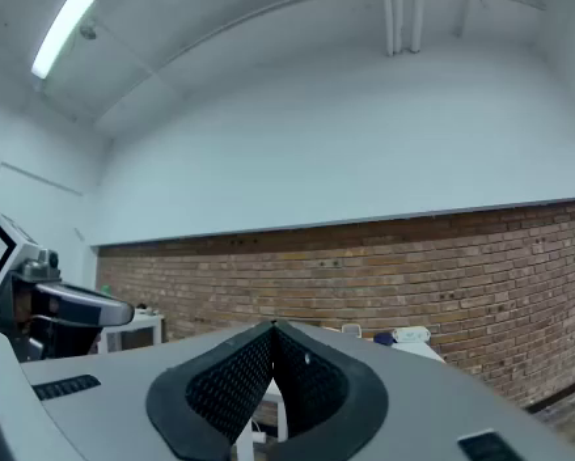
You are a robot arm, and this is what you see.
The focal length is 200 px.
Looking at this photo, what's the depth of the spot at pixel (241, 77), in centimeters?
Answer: About 159.7 cm
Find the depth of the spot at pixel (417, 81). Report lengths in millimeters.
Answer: About 1096 mm
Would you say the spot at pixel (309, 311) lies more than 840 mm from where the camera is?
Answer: Yes
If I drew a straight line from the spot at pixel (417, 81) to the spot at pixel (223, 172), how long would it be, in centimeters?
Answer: About 159.2 cm
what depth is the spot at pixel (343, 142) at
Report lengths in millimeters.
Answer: About 1163 mm
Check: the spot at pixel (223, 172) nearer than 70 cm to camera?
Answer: No
